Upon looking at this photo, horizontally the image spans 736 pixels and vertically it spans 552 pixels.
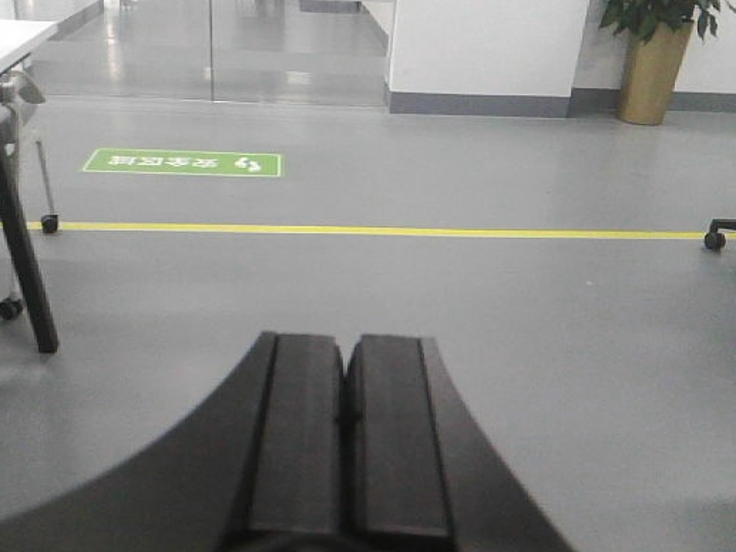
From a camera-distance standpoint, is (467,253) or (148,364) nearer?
(148,364)

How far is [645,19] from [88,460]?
3.283 m

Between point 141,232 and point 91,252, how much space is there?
0.602 ft

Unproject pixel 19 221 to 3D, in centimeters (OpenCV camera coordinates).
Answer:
(-69.7, -11.0, 138.3)

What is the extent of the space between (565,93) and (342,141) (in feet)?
4.286

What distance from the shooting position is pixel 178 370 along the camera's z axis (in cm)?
160.1

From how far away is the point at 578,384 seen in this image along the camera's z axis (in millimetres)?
1686

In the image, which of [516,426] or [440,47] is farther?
[440,47]

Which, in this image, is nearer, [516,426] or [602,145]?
[516,426]

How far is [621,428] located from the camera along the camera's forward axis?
61.45 inches

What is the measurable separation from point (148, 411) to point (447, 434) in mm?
1478

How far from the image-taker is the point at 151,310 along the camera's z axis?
5.948ft

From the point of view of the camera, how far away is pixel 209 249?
213.9cm

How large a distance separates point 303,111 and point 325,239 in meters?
1.546

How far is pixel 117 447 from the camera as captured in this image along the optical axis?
1377 mm

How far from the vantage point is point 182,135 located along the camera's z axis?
3102 millimetres

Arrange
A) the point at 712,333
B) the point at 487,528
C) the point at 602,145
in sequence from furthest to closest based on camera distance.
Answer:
1. the point at 602,145
2. the point at 712,333
3. the point at 487,528

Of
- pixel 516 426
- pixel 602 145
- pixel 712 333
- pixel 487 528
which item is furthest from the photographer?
pixel 602 145

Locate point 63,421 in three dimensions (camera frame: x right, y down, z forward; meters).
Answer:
(-0.615, 0.294, 1.426)

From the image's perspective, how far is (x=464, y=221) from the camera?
248.0 cm

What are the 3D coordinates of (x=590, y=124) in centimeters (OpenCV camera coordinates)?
(116.9, -80.2, 375.2)

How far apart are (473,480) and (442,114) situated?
3736mm

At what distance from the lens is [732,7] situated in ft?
11.416
